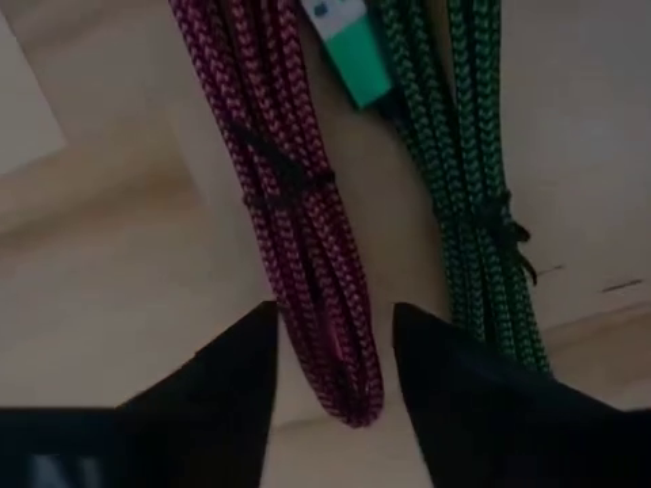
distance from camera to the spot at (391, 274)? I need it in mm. 117 mm.
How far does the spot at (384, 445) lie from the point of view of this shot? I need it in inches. 5.2 in.
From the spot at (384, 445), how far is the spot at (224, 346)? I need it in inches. 3.1 in.
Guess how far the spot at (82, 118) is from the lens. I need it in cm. 10.5 cm.
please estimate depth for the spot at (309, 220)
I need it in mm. 98 mm.
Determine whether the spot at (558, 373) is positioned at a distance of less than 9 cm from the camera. No.
